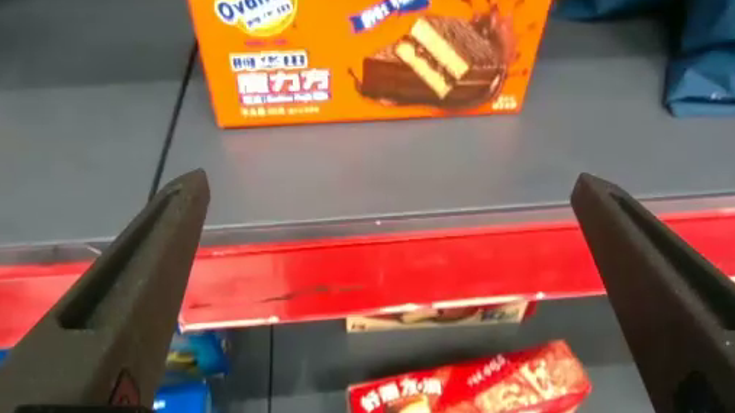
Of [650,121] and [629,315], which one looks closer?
[629,315]

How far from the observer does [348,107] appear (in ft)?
0.937

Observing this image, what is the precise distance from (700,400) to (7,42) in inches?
18.08

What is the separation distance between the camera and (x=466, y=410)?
0.496m

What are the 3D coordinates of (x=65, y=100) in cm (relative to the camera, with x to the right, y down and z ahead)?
(-19.6, -6.9, 30.2)

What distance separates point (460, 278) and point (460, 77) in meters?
0.118

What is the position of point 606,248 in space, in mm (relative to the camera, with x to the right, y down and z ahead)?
(55, 10, 109)

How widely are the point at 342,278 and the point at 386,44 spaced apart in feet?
0.427

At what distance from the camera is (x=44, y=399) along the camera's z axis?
0.063 m

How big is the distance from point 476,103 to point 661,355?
224 millimetres

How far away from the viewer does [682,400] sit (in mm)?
83

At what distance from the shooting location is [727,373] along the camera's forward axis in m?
0.072

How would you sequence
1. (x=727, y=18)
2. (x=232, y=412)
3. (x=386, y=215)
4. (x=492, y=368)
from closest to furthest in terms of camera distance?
(x=386, y=215) < (x=727, y=18) < (x=492, y=368) < (x=232, y=412)

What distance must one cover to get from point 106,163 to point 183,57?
0.119 metres

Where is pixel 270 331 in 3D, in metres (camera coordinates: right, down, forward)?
(-0.140, 0.179, 0.680)

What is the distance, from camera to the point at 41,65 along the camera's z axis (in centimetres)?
33.2

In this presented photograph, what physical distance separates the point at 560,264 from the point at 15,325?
10.69 inches

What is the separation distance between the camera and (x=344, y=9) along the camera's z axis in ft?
0.808

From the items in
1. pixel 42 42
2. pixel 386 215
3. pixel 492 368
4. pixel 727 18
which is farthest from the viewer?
pixel 492 368

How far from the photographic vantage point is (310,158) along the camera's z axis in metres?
0.267

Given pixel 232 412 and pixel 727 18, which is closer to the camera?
pixel 727 18

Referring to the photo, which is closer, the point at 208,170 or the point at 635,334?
the point at 635,334

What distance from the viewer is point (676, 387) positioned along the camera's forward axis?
84 mm
